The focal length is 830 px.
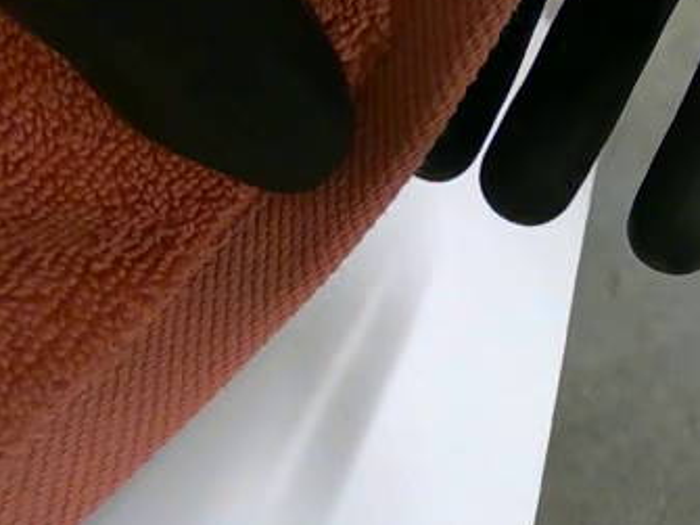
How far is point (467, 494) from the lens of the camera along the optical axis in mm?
253

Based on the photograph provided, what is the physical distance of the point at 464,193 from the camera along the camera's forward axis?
0.35m

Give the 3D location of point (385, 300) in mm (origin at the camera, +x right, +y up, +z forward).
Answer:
(12, -12, 269)

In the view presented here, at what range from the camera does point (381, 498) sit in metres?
0.22

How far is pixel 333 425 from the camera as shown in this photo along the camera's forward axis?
22.5cm

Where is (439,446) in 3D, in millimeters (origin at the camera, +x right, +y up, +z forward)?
(28, -57, 253)

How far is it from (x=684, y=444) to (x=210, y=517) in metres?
0.67

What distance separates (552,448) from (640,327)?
0.18 metres

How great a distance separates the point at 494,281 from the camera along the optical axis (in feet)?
1.08

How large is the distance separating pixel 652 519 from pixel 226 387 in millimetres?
735

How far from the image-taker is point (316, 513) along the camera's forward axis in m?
0.21

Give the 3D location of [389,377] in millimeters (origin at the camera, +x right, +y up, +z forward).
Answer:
(12, -35, 252)

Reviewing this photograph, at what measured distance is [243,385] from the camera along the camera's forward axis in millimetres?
208

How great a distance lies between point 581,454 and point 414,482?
615 mm

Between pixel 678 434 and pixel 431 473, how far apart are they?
0.59 m

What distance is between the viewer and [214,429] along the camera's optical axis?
19.6 cm

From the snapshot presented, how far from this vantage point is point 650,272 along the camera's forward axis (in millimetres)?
671
